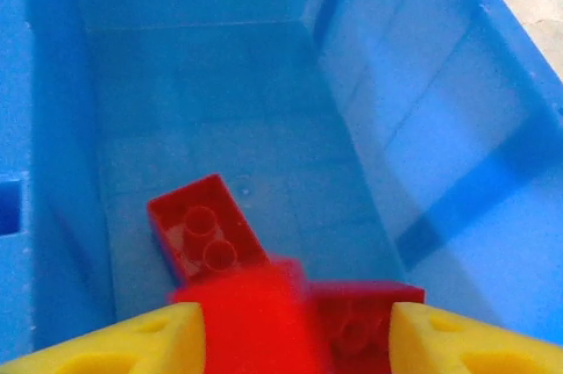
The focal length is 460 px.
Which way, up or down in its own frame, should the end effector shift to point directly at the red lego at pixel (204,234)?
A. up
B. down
B
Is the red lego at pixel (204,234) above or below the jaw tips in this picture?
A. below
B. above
B
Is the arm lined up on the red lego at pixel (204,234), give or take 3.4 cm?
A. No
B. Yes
A
